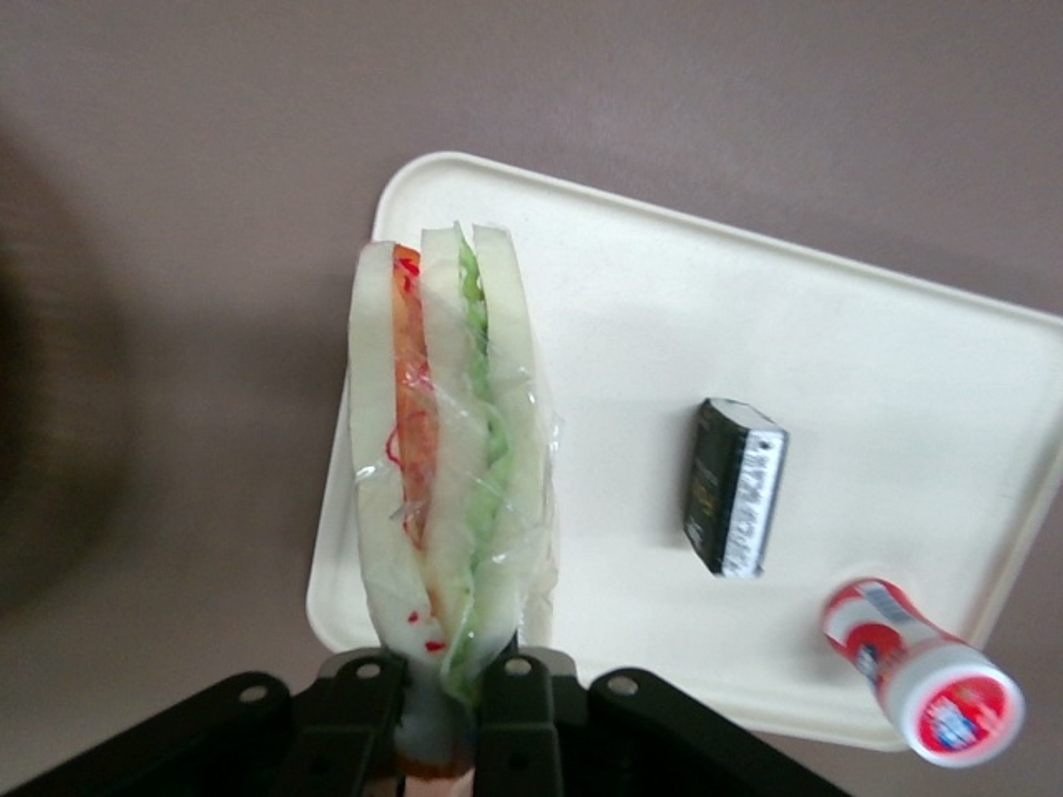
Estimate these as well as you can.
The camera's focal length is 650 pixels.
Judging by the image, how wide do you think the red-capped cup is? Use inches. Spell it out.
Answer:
Two inches
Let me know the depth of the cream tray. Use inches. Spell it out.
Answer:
Thirteen inches
